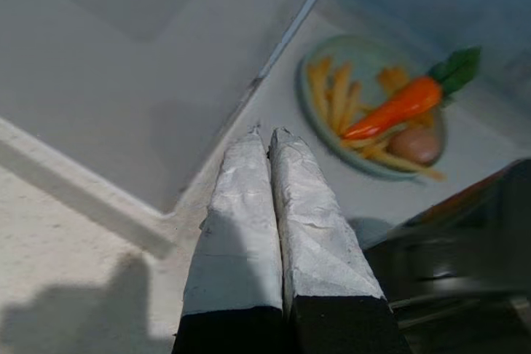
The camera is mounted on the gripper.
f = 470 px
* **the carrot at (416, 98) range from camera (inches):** 22
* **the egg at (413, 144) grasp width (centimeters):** 6
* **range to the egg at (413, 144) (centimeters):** 54
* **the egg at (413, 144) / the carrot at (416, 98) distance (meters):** 0.06
